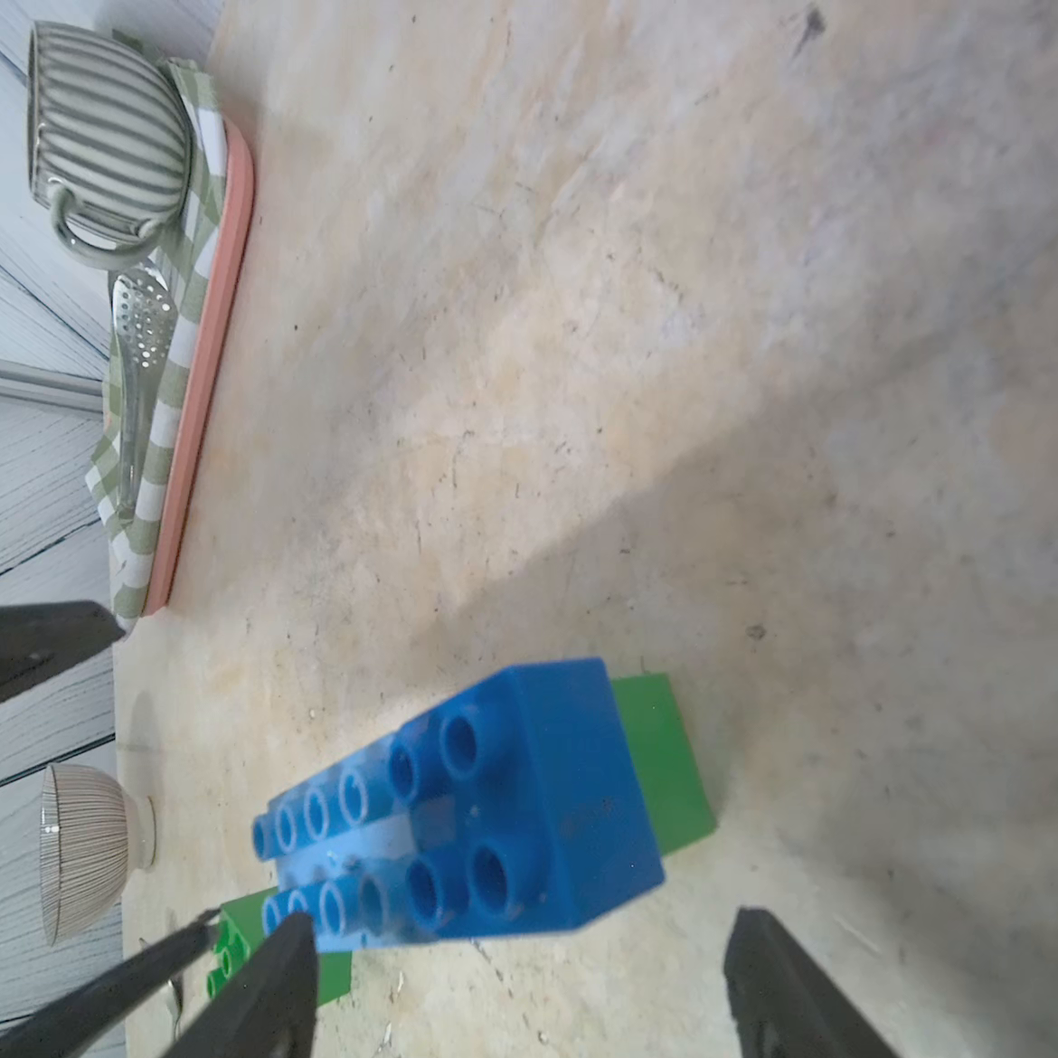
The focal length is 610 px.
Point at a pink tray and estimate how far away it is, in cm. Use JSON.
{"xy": [238, 201], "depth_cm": 30.6}
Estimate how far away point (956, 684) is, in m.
0.09
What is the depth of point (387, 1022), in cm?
21.0
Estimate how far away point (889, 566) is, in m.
0.10
